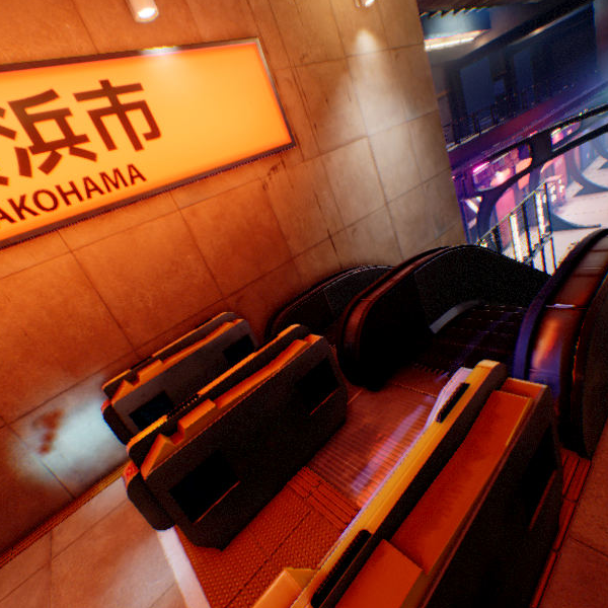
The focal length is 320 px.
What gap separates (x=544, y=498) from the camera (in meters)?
1.90

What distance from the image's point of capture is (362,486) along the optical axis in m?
2.85

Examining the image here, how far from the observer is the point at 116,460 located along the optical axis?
445 centimetres

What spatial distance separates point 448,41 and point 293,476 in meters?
33.1

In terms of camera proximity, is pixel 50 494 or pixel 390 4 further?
pixel 390 4

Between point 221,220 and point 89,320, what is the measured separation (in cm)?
234

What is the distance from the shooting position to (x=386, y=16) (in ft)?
23.4

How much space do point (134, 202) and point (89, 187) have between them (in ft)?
1.62

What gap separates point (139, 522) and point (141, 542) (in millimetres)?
287

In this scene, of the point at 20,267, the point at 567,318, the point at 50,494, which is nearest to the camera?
the point at 567,318

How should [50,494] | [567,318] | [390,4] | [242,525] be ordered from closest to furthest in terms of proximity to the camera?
[567,318]
[242,525]
[50,494]
[390,4]

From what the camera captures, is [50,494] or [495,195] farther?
[495,195]

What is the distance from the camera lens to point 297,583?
50.9 inches

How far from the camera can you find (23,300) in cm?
378

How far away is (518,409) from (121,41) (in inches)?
230

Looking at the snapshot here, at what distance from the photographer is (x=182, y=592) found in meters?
2.62

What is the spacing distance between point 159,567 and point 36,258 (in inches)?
140

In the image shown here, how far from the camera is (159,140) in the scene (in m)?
4.37

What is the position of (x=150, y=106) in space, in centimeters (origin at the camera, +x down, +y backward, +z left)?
(-260, -428, 203)

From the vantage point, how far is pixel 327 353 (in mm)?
3405

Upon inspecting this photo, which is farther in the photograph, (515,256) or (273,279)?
(515,256)

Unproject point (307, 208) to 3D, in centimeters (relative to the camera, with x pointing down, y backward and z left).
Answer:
(-182, -616, -6)

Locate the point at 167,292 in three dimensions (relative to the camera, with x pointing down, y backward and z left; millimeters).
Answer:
(-170, -4731, 1995)
